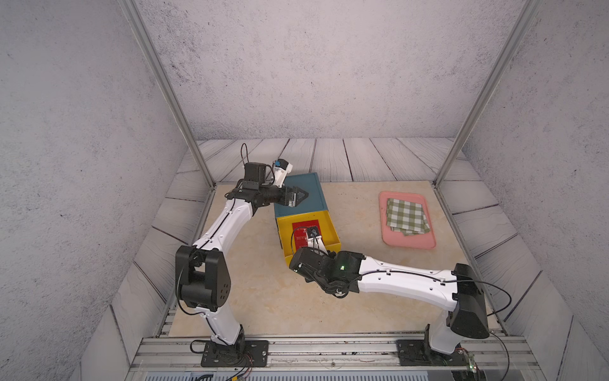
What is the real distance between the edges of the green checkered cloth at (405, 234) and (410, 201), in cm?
17.8
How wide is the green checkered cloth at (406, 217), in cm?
18.3
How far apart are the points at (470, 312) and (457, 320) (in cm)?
4.4
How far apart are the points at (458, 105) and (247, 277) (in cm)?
107.5
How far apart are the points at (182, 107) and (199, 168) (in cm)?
29.4
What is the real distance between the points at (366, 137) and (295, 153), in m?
0.337
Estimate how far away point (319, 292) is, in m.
0.881
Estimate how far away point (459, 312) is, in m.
0.416
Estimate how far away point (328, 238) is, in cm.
84.4
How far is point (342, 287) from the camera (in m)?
0.496
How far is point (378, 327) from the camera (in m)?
0.803
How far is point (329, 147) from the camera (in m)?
1.118
